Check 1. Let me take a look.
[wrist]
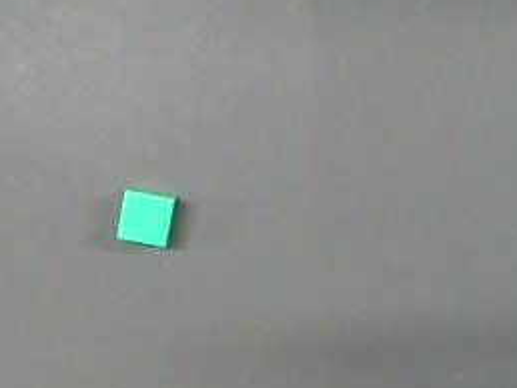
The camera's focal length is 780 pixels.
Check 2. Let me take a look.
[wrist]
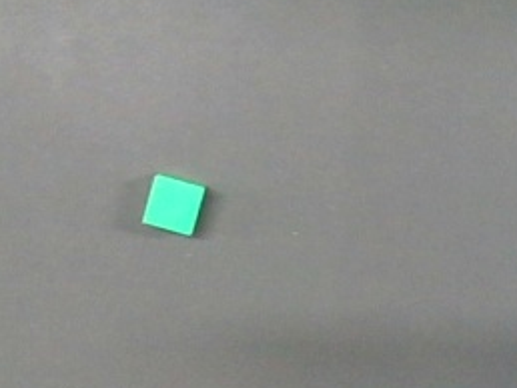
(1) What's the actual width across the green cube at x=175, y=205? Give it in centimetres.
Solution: 4 cm
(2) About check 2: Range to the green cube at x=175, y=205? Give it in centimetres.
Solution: 56 cm
